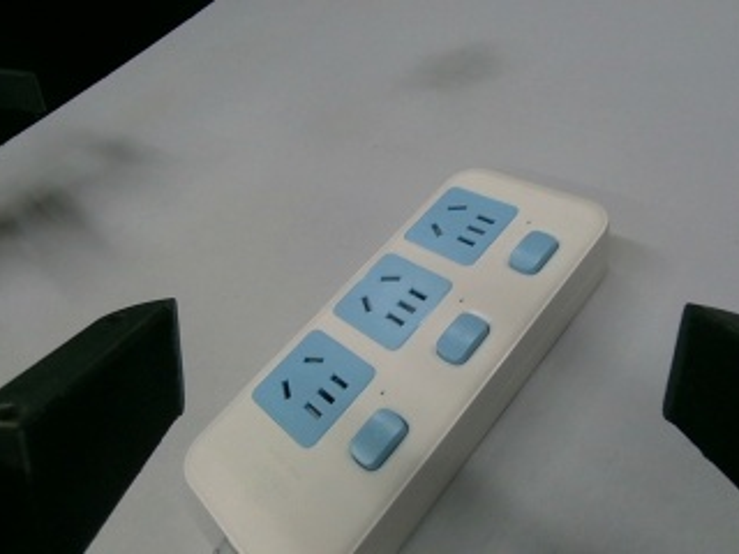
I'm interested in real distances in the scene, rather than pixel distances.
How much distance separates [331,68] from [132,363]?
35.8 centimetres

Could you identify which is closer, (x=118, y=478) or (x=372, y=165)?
(x=118, y=478)

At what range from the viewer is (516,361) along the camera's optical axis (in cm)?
16.3

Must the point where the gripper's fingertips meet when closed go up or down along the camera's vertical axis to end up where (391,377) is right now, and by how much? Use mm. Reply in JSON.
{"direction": "down", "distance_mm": 26}

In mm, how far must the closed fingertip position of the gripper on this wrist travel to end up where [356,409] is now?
62

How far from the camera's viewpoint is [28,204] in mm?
413

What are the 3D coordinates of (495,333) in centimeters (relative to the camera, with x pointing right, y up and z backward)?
(4.1, -1.8, -16.3)

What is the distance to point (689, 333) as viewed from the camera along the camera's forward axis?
0.273ft

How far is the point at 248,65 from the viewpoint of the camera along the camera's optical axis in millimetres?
446

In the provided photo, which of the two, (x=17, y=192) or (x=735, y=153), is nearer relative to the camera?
(x=735, y=153)

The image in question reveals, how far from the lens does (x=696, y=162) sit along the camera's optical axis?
0.706 feet

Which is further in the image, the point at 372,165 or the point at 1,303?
the point at 1,303

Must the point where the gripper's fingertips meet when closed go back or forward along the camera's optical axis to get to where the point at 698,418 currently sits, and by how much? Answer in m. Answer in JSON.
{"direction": "back", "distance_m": 0.029}

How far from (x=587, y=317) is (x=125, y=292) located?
0.808 feet

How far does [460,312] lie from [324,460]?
0.215 feet

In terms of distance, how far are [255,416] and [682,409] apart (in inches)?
5.06

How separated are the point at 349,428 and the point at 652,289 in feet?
0.402

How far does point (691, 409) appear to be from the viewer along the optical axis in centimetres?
8.5

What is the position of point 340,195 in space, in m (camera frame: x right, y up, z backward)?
(-0.016, 0.046, -0.283)

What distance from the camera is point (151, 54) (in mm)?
560

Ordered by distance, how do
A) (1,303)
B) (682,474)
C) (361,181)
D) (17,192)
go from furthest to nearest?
(17,192) → (1,303) → (361,181) → (682,474)

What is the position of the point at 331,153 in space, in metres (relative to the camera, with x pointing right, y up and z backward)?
(-0.024, 0.077, -0.313)

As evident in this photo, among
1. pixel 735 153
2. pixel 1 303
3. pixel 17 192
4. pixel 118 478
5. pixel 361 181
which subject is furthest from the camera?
pixel 17 192

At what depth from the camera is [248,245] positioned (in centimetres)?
28.1

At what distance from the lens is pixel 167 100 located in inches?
17.97

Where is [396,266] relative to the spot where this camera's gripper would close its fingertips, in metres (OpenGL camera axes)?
(0.001, 0.010, -0.082)

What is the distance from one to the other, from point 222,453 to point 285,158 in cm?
21.0
